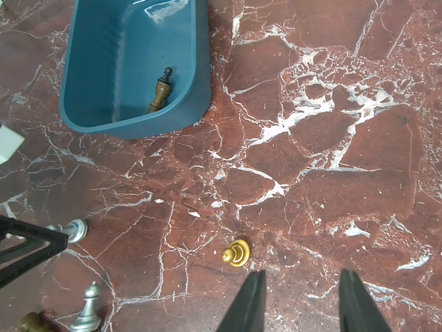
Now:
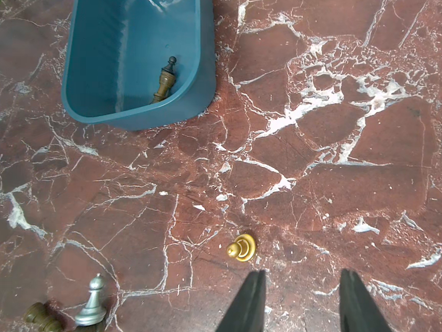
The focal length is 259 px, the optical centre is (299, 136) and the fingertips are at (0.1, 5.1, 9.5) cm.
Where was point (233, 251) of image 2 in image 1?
[228, 257]
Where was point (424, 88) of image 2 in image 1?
[411, 97]
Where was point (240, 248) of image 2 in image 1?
[234, 254]
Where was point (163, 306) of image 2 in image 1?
[158, 312]
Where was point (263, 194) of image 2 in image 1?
[257, 200]
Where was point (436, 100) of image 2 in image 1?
[422, 107]
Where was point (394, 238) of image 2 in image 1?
[384, 241]
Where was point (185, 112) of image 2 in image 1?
[181, 121]
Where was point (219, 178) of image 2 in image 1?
[214, 185]
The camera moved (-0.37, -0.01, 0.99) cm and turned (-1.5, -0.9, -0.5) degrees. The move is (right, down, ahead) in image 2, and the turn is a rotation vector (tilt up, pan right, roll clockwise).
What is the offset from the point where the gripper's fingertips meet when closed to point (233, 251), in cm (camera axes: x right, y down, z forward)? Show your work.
Same point in image 1: (228, 257)
Lens distortion: small
Corrected for the turn = (228, 257) rotated by (1.5, 0.9, 0.5) degrees = (232, 248)
Shift in y = 248 - 251 = -3 px, too small to triangulate
Depth: about 23.8 cm
Right of the camera: about -6.1 cm
Down from the camera: about 9.9 cm
Offset = (right, down, depth) - fingertips = (-6.1, 9.9, 23.8) - (0.1, 5.1, 9.5) = (-6.2, 4.8, 14.3) cm
Between the fingers? no
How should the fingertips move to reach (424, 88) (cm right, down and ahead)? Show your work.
Same point in image 1: (411, 97)
Lens distortion: small
Corrected for the turn = (411, 97) rotated by (1.5, 0.9, 0.5) degrees = (417, 91)
Shift in x = 417 - 424 = -7 px, too small to triangulate
Depth: about 29.1 cm
Right of the camera: about 14.1 cm
Down from the camera: about -5.0 cm
Offset = (right, down, depth) - fingertips = (14.1, -5.0, 29.1) - (0.1, 5.1, 9.5) = (14.0, -10.1, 19.6) cm
Between the fingers? no
